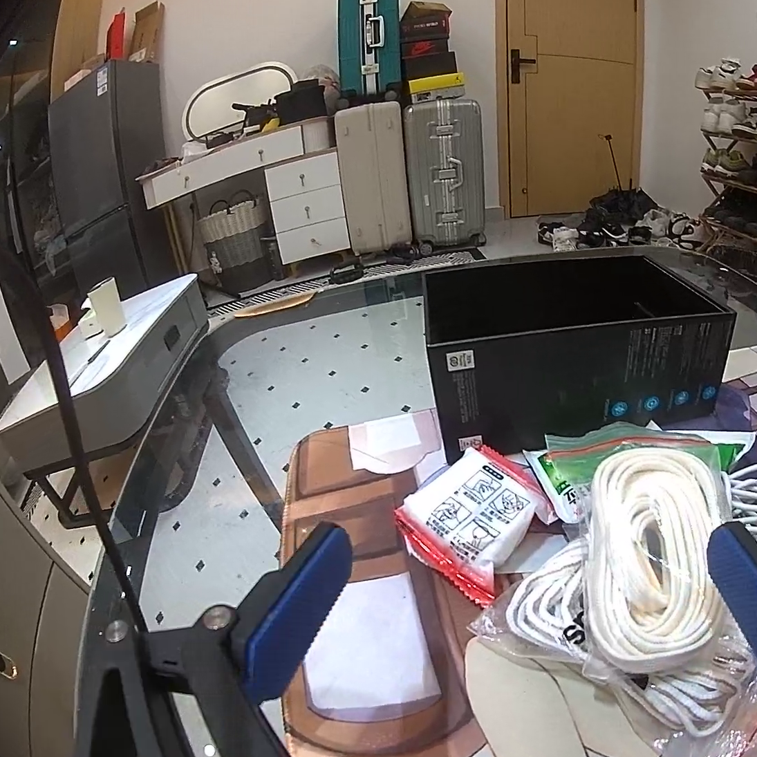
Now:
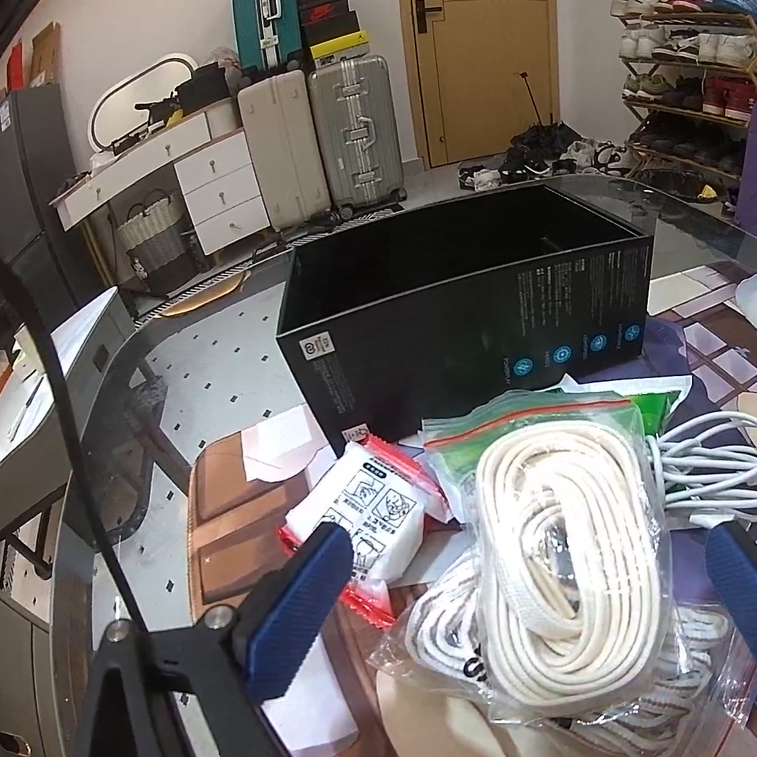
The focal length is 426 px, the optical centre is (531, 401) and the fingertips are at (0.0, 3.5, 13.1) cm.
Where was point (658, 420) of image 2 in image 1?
[727, 463]
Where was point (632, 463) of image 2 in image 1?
[713, 488]
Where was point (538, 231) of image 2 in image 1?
[633, 296]
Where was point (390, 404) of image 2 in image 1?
[497, 425]
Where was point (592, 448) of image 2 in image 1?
[684, 472]
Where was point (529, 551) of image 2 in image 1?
[634, 538]
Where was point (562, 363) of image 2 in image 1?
[650, 411]
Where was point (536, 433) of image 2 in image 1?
[643, 454]
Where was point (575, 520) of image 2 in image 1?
[669, 523]
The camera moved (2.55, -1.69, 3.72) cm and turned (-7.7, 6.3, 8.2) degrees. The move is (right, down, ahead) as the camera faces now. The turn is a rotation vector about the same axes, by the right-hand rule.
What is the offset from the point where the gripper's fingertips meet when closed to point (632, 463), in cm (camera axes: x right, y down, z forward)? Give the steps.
Match in image 1: (713, 488)
Lens distortion: noticeable, but triangulation still works here
Without the rotation = (713, 488) rotated by (7.7, -6.3, -8.2) degrees = (664, 405)
Shift in y = 405 - 463 = -58 px
Pixels from centre = 405 - 401 = 4 px
Depth = (focal length * move down - pixels from centre * move ahead) / shift = (426 * (-1.69) - 4 * 3.72) / (-58) = (-719.94 - 14.88) / (-58) = -734.82 / (-58) = 12.7 cm
Right of the camera = (x - centre x) * depth / focal length = (632 - 531) * 12.7 / 426 = 3.0 cm
Down from the camera = (y - centre y) * depth / focal length = (463 - 401) * 12.7 / 426 = 1.8 cm
Offset = (right, down, depth) - fingertips = (3.0, 1.8, 12.7) - (0.0, 3.5, 13.1) = (3.0, -1.7, -0.4) cm
Between the fingers? maybe
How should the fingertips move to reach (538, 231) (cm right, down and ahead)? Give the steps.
Match in image 1: (633, 296)
Lens distortion: too large to triangulate
Depth by eye ≈ 28.2 cm
Right of the camera ≈ 0.5 cm
Down from the camera ≈ -11.9 cm
Offset = (right, down, depth) - fingertips = (0.5, -11.9, 28.2) - (0.0, 3.5, 13.1) = (0.5, -15.4, 15.1) cm
Between the fingers? no
